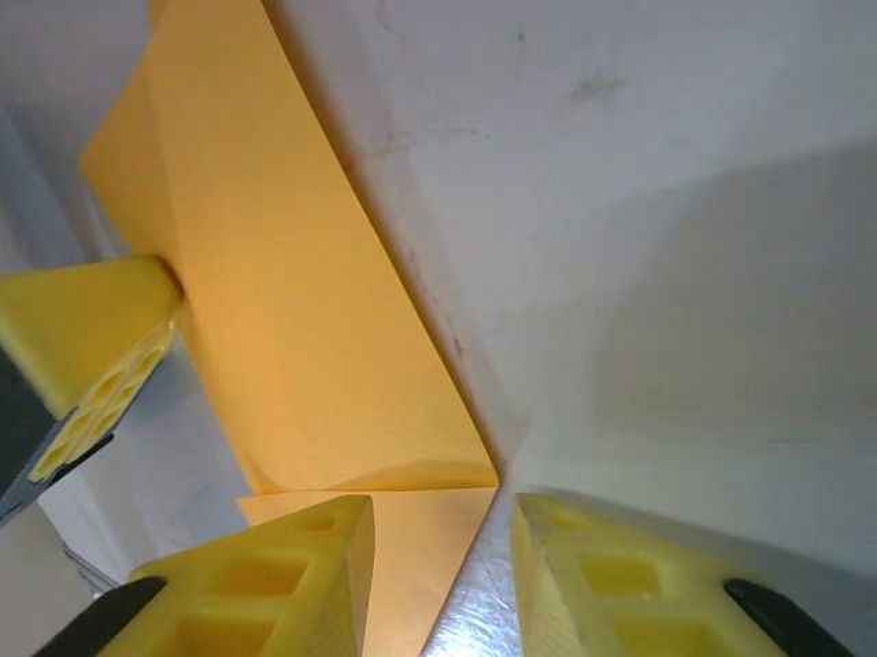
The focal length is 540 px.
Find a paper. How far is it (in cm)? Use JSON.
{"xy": [211, 167], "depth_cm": 11.0}
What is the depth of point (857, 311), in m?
0.06
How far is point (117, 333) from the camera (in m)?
0.13
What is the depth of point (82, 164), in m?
0.14
